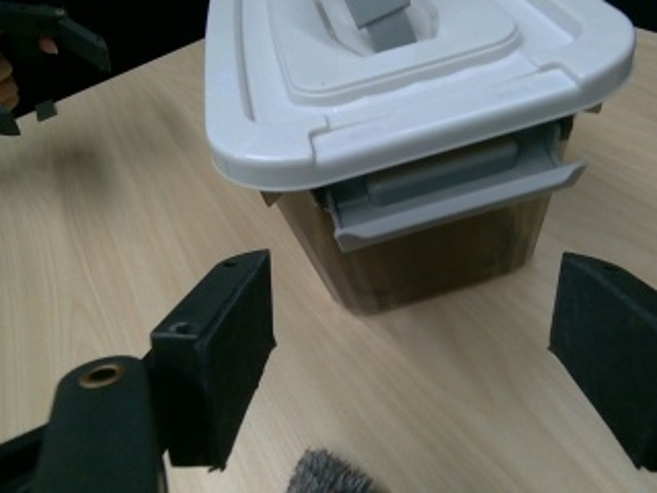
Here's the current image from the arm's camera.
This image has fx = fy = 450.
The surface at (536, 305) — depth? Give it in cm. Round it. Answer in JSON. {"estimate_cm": 24}
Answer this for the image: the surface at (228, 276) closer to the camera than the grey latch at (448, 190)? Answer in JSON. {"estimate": true}
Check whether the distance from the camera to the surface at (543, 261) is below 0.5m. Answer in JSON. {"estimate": true}
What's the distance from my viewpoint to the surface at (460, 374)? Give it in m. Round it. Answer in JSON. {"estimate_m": 0.22}
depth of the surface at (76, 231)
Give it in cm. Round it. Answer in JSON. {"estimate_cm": 38}
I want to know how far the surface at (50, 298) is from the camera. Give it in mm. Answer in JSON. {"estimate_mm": 335}
